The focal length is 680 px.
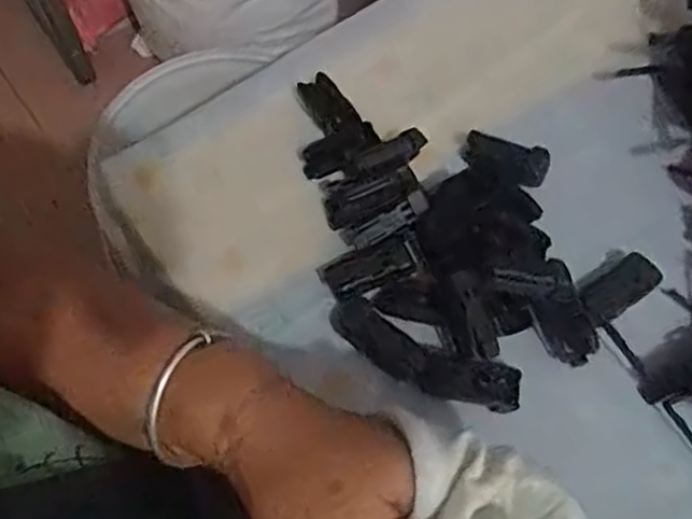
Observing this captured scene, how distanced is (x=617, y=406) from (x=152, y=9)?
2.895 ft

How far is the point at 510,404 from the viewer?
33.2 cm

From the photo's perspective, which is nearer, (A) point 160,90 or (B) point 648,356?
(B) point 648,356

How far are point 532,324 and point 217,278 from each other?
0.17 m

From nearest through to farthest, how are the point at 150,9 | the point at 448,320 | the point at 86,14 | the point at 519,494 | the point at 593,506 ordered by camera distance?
1. the point at 519,494
2. the point at 593,506
3. the point at 448,320
4. the point at 150,9
5. the point at 86,14

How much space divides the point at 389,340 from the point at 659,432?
0.14 meters

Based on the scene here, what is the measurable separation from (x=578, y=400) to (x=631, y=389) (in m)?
0.03

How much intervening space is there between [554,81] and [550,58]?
0.68 inches

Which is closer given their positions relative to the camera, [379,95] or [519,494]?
[519,494]

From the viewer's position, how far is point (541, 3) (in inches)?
18.47

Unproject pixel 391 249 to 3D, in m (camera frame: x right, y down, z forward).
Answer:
(0.024, -0.005, 0.368)

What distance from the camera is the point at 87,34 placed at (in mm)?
1220

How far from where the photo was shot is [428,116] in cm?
42.7

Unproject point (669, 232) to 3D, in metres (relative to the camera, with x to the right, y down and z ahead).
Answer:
(0.181, -0.015, 0.392)

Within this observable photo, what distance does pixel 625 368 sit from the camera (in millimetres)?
349

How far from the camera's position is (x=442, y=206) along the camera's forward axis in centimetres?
37.5

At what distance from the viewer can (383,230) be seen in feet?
1.22

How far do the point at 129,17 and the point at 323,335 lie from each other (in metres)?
1.01

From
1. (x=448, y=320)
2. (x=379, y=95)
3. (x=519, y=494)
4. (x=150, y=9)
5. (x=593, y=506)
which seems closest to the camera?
(x=519, y=494)

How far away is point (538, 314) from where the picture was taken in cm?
34.9

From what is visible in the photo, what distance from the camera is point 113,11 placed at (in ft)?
3.94

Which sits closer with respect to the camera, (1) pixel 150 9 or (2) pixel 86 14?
(1) pixel 150 9

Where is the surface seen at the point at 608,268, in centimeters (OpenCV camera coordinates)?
(14.0, 0.5, 37.1)
